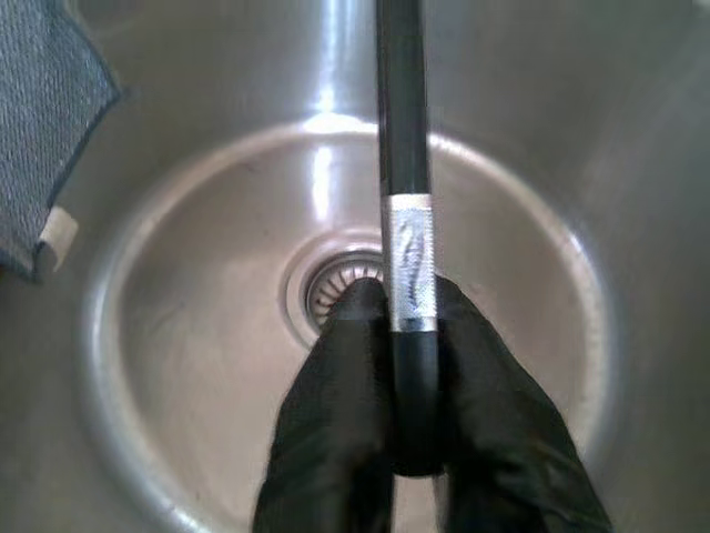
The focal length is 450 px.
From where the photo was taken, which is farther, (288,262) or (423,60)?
(288,262)

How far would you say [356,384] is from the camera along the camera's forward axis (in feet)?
0.208

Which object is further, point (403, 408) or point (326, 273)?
point (326, 273)

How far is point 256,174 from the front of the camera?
1.207 feet

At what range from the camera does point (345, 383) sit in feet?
0.209

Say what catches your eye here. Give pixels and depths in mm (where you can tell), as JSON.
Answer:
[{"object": "stick", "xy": [401, 133], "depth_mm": 78}, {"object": "silver band", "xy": [405, 260]}]

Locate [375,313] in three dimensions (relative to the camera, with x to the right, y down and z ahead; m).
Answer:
(0.003, 0.009, 0.077)

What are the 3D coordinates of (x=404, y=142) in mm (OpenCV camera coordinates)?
(8, -20, 77)

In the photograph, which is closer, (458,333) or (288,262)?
(458,333)

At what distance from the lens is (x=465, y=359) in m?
0.068

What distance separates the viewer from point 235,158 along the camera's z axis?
1.186 ft

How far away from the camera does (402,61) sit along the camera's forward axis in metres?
0.081

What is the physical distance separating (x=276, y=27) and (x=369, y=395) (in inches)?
11.73

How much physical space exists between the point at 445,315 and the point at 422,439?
0.021 m

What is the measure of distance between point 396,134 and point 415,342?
0.035 m

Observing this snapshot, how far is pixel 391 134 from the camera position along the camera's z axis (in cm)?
7.8

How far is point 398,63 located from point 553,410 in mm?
62

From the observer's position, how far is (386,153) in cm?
7.8
